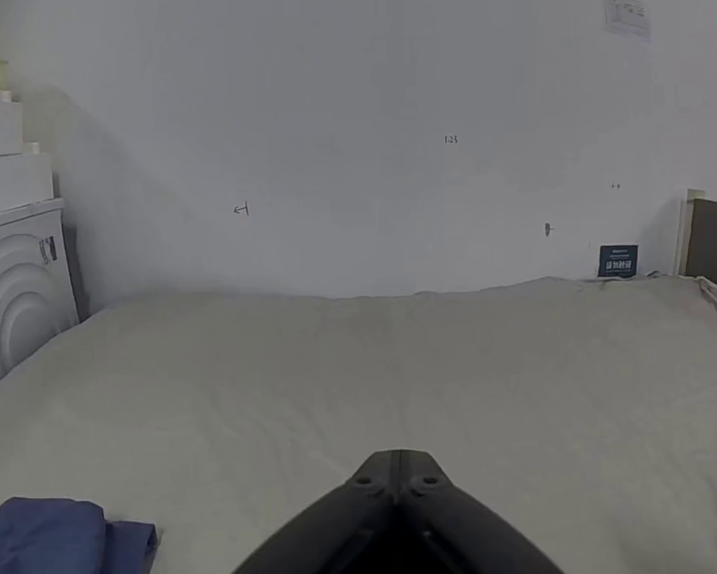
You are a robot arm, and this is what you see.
The point at (228, 317) is how far from the point at (616, 76)? I need it in centimeters. Leave out the unit.
147.3
Tell me how far it is between the point at (542, 35) and the point at (167, 534). I need it in centimeters. Leave out the unit.
153.7
Distance of the point at (167, 534) from camera < 31 cm? Answer yes or no.
no
How far is the point at (616, 76) from me, looking through this camera? I need it in centimeters. Leave out the unit.
112.3
Distance of the point at (228, 317) from the lens? I need it in centimeters. Leave out the unit.
105.0
